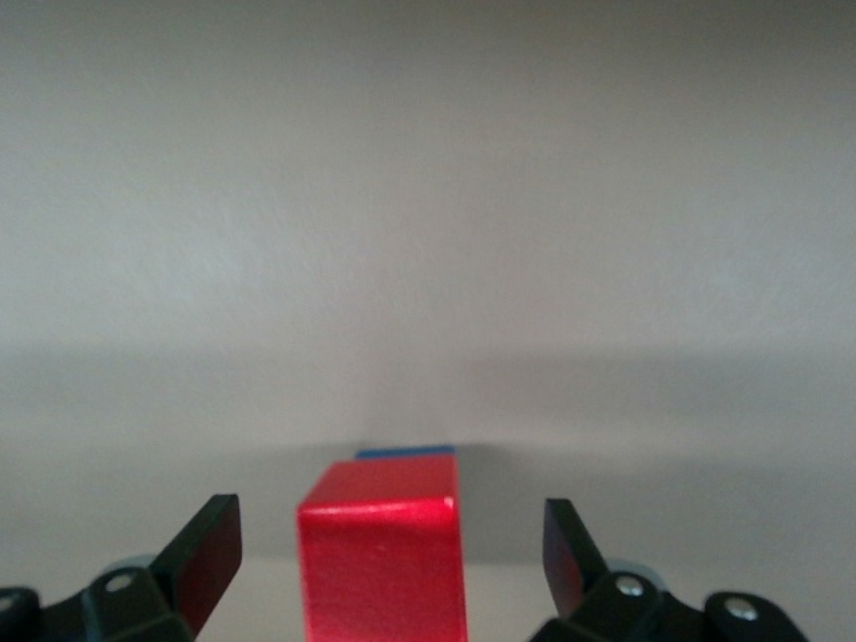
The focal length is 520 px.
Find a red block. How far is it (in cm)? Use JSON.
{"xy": [384, 565], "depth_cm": 16.5}
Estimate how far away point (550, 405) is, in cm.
24.7
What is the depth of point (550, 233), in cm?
24.4
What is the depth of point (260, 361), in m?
0.253
